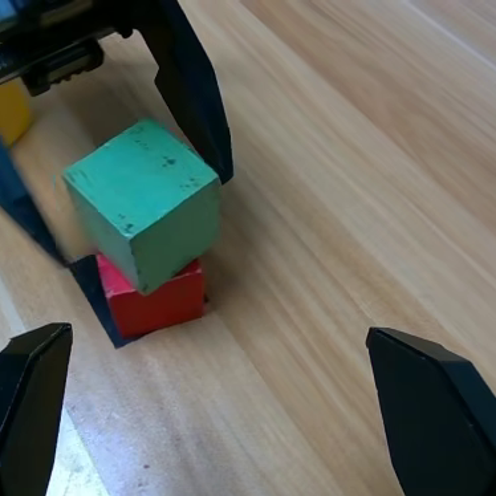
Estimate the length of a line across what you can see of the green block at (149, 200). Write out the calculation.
True size ≈ 5.5 cm
Opposite edges: (109, 142), (191, 260)
Size in the image = √((191 - 109)² + (260 - 142)²) = 144 px
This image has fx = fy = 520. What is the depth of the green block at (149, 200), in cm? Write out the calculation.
Depth = focal length × true size / size in the image = 520 × 5.5 / 144 = 19.9 cm
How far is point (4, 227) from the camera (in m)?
0.275
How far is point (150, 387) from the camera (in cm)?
23.0
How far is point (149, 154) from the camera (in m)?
0.195
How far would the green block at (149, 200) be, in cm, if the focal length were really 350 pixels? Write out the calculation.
Depth = focal length × true size / size in the image = 350 × 5.5 / 144 = 13.4 cm
